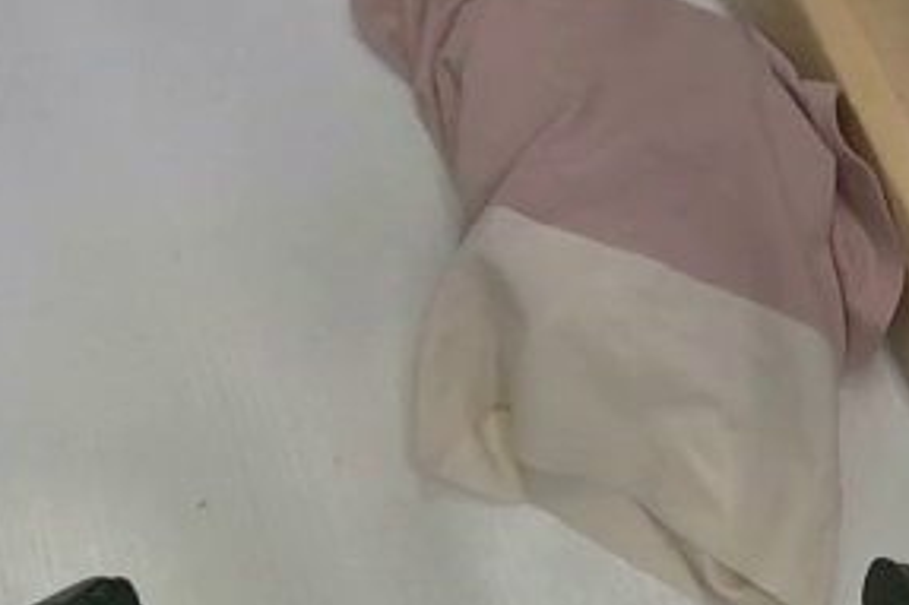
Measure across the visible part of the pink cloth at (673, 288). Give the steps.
True size ≈ 14.9 cm
Edge pixels: (427, 324), (898, 256)
Size in pixels = sqrt((898 - 427)^2 + (324 - 256)^2) = 476 px
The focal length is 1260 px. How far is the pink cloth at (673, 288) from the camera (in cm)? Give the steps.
Depth = focal length * true size / size in pixels = 1260 * 14.9 / 476 = 39.4 cm
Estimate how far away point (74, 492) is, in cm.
39.9
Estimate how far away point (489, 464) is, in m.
0.402
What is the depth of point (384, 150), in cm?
44.1
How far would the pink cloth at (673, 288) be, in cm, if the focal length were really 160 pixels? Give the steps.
Depth = focal length * true size / size in pixels = 160 * 14.9 / 476 = 5.0 cm
